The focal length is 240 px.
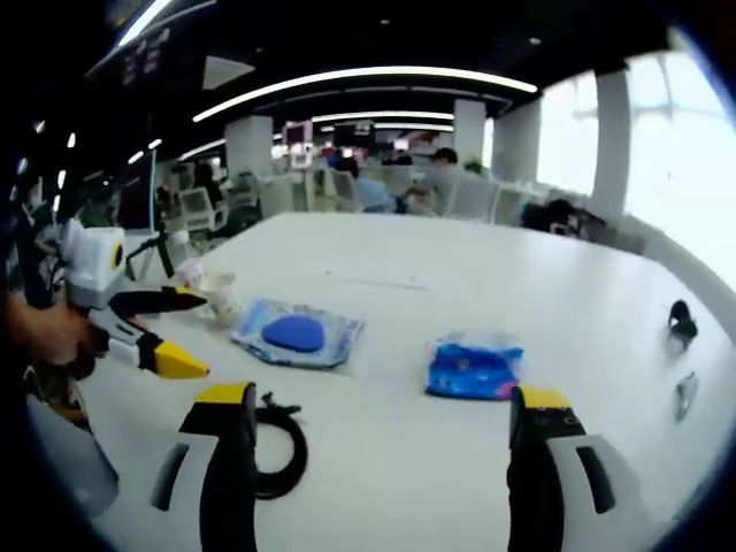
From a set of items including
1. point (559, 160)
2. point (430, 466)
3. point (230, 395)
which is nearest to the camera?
point (230, 395)

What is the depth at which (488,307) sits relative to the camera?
446 mm

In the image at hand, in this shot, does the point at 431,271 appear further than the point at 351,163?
No

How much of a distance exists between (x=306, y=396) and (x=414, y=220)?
2.798 ft

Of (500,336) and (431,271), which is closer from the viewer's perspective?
(500,336)

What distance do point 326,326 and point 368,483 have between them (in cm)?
25.8

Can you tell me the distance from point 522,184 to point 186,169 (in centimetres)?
656.7

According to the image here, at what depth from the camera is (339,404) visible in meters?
0.27

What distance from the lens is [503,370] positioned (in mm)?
285

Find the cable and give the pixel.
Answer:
[275,443]

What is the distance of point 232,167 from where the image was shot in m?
4.67

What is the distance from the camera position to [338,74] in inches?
114.67

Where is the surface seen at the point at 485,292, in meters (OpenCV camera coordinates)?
(0.232, 0.028, 0.492)

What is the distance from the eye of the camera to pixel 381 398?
27.8 cm

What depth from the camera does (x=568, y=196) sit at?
1934 millimetres

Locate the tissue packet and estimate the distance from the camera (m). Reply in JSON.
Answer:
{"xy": [474, 366], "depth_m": 0.297}

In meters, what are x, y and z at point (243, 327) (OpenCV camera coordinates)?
(-0.230, 0.081, 0.364)

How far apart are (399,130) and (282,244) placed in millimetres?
5586

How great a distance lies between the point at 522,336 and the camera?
366 mm
